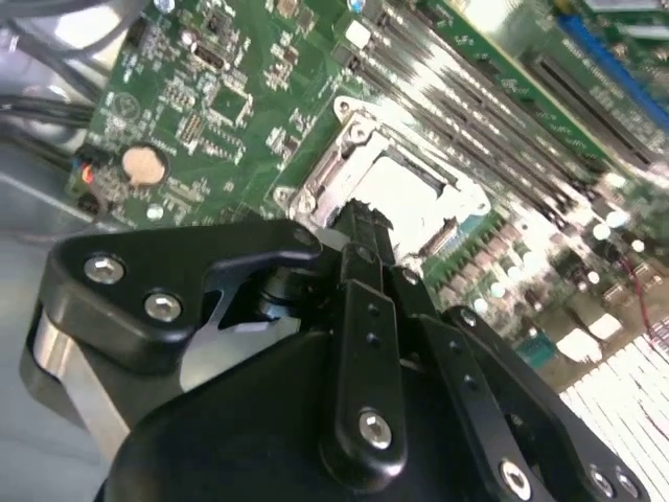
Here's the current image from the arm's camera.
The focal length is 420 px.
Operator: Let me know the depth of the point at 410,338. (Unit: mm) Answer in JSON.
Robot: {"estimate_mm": 101}
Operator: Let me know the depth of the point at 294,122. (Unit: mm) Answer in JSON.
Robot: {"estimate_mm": 202}
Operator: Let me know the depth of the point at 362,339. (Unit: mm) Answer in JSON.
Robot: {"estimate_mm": 81}
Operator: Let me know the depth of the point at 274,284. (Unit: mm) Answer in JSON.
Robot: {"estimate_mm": 106}
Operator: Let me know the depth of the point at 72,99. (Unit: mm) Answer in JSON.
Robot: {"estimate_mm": 207}
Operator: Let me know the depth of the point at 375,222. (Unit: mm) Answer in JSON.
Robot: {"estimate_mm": 154}
